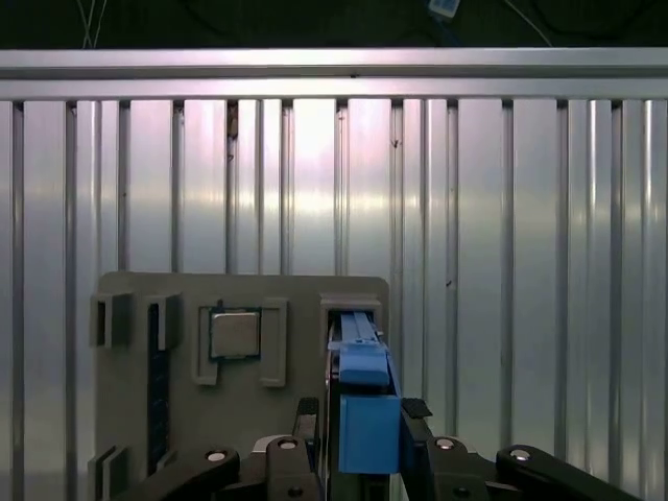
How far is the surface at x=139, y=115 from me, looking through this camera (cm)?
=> The range from the camera to the surface at x=139, y=115 is 30.3 centimeters.
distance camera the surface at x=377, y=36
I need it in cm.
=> The surface at x=377, y=36 lies at roughly 113.4 centimeters from the camera.
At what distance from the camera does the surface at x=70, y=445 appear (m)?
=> From the lens, the surface at x=70, y=445 is about 0.304 meters away.
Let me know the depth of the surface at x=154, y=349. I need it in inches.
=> The camera is separated from the surface at x=154, y=349 by 10.7 inches.
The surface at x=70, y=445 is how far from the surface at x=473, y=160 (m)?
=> distance from the surface at x=473, y=160 to the surface at x=70, y=445 is roughly 0.364 meters
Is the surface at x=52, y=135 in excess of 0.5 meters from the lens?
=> Nope.
